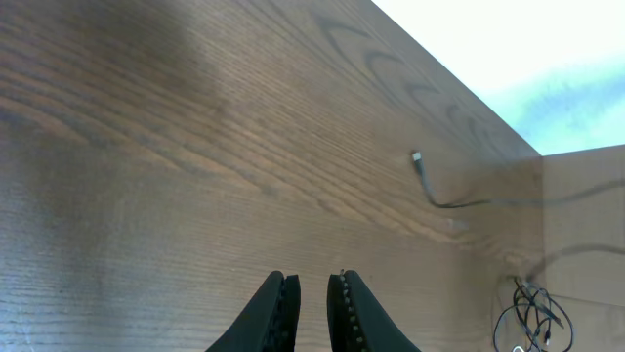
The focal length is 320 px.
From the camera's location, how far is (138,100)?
0.909ft

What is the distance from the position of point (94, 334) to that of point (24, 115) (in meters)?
0.17

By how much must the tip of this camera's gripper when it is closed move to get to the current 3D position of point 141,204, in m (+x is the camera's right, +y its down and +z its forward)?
(-0.148, -0.009, 0.175)

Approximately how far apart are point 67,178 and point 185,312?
14.7 cm

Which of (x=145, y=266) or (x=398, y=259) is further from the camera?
(x=398, y=259)

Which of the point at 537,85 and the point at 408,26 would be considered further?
the point at 537,85

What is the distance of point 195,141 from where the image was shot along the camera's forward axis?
1.003ft

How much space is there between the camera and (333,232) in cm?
40.6

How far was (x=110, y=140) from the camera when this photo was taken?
261mm

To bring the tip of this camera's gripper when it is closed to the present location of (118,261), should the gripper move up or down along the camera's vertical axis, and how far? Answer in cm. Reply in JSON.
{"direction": "down", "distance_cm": 3.6}

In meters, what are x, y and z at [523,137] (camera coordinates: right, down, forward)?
(0.588, -0.109, 0.887)

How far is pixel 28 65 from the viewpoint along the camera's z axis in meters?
0.23

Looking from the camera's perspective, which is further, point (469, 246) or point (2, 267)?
point (469, 246)

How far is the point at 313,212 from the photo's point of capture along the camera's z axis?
388 millimetres

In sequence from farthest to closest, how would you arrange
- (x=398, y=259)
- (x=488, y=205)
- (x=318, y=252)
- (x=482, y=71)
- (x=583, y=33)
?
(x=488, y=205)
(x=482, y=71)
(x=583, y=33)
(x=398, y=259)
(x=318, y=252)

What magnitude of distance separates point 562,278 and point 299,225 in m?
0.88

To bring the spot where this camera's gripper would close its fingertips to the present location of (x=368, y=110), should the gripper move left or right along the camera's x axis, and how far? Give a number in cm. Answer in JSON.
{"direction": "right", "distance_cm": 8.1}

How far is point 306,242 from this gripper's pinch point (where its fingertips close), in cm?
28.6

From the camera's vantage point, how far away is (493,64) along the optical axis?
61.8 centimetres

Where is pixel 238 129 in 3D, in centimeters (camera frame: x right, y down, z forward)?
(-8.1, -4.9, 33.6)

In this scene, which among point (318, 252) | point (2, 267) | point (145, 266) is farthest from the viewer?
point (318, 252)

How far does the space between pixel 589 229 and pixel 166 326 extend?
103.5 centimetres

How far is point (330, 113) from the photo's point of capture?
0.42m

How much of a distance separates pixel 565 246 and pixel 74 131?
110.7 centimetres

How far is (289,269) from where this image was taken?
0.36 metres

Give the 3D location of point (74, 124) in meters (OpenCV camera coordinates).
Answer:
(-0.189, -0.040, 0.247)

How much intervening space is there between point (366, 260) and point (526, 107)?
596 mm
